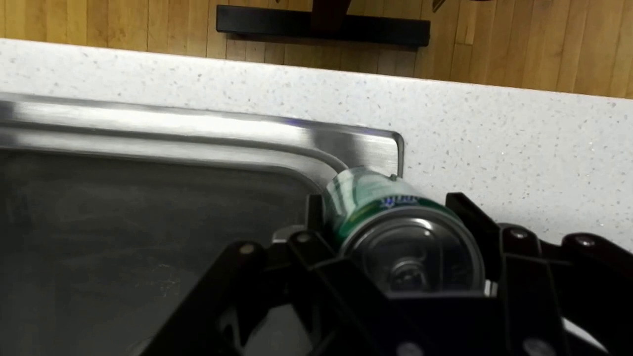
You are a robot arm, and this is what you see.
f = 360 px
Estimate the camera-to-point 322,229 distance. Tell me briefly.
Its depth is about 13.8 cm.

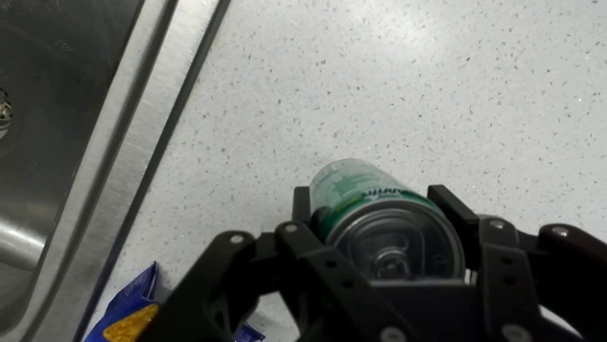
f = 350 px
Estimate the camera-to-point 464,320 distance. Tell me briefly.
Its depth is about 8.5 cm.

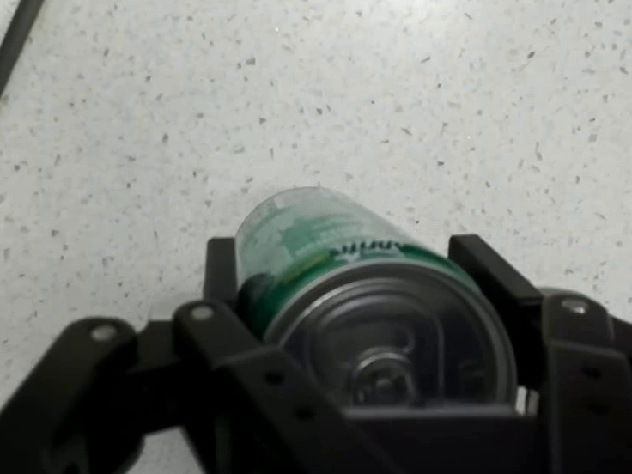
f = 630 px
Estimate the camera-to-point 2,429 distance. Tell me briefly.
Its depth is about 8.8 cm.

